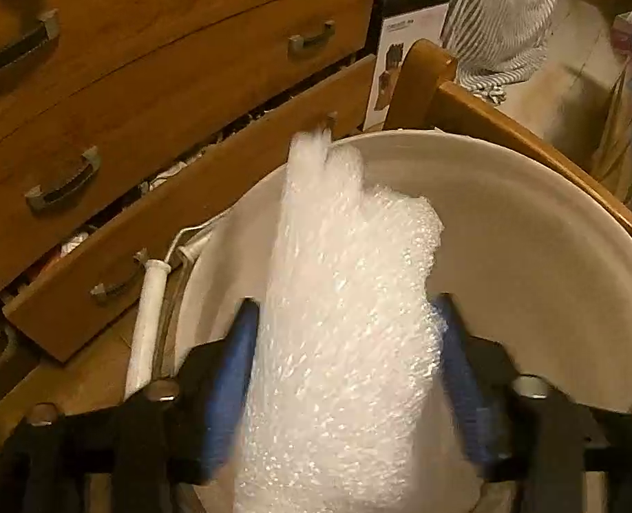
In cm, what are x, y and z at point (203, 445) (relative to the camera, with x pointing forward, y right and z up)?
(6.6, -2.0, -3.3)

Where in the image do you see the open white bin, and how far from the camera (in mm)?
(586, 234), 189 mm

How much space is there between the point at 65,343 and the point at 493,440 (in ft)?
2.06

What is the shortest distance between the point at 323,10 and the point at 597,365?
1.869ft

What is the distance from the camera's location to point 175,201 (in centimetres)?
56.0

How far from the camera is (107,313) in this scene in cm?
58.3

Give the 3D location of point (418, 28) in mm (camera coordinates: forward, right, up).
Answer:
(732, 200, 449)

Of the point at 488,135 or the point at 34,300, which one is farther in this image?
the point at 34,300

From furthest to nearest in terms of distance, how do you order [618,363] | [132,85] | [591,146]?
[591,146]
[132,85]
[618,363]

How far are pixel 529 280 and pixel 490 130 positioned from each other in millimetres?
95

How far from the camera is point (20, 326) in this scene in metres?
0.44

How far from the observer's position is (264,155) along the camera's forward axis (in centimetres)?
66.3

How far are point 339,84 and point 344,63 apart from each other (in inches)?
2.06

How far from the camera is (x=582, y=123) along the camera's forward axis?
3.346ft

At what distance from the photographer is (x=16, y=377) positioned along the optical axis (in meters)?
0.54

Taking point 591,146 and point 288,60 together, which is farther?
point 591,146

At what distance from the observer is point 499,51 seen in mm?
924

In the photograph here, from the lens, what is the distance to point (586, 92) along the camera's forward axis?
1.11 meters
